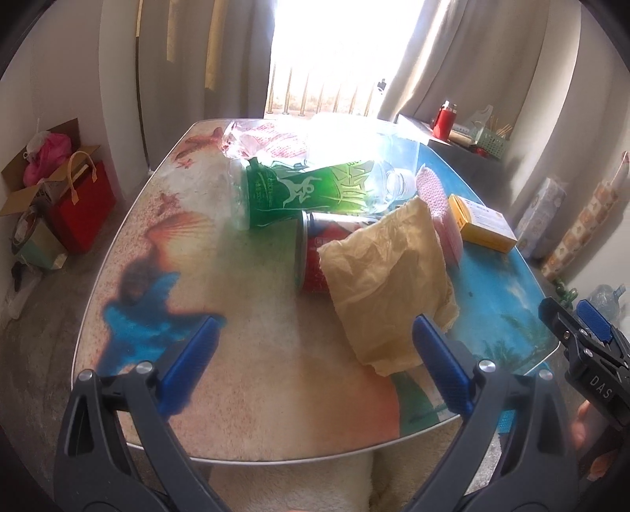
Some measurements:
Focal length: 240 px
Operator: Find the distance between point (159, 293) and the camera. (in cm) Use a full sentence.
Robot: The distance from the camera to point (159, 293) is 17.3 cm.
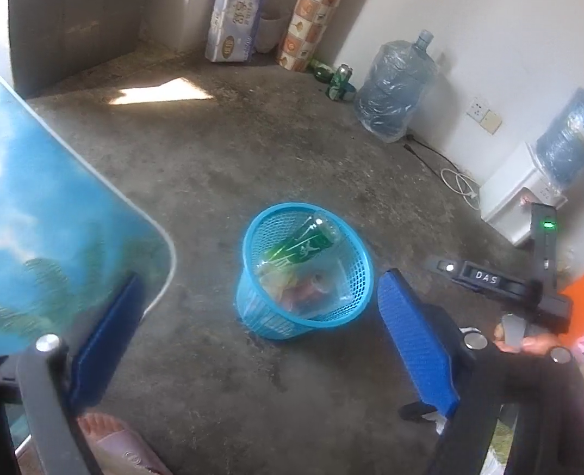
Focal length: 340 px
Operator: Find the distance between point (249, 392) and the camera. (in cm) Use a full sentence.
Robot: The distance from the camera to point (249, 392) is 62.8 cm.
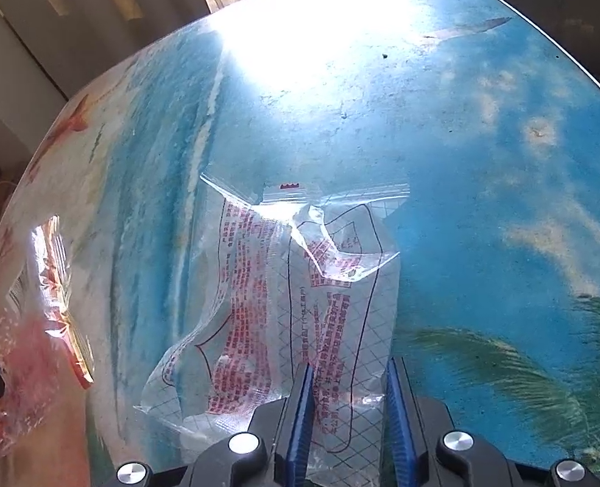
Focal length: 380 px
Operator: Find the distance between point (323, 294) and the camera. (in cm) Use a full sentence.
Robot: The distance from the camera to point (323, 294) is 12.1 cm.
